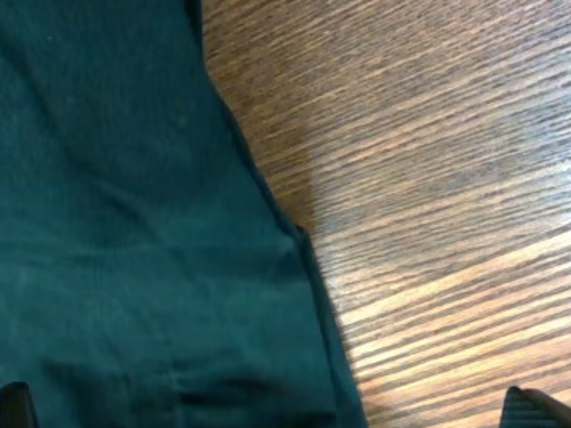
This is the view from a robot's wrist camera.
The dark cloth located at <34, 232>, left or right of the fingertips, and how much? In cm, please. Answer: My estimate is 6.8 centimeters left.
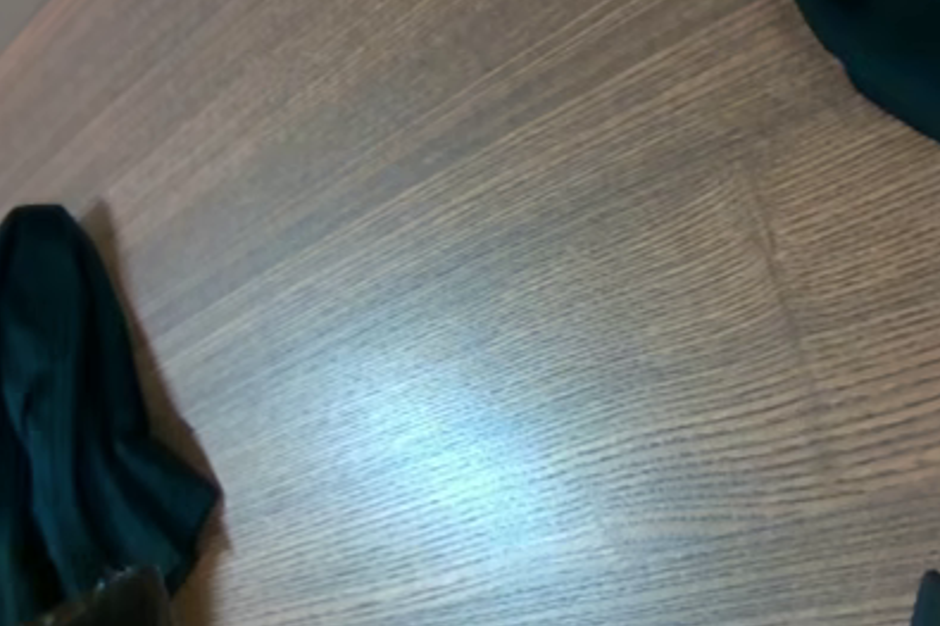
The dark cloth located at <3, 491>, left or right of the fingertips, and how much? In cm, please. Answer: My estimate is 26.4 centimeters left.
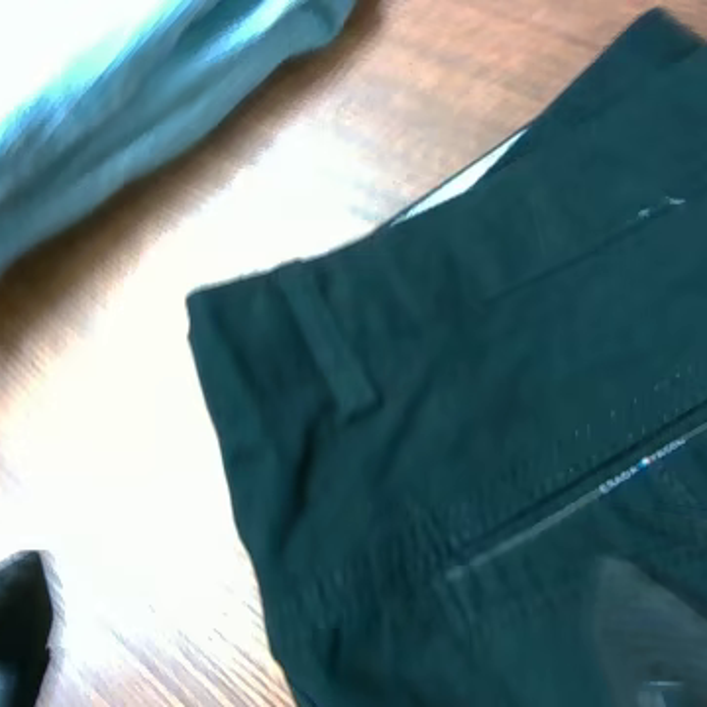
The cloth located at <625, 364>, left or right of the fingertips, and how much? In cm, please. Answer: My estimate is 7.9 centimeters right.
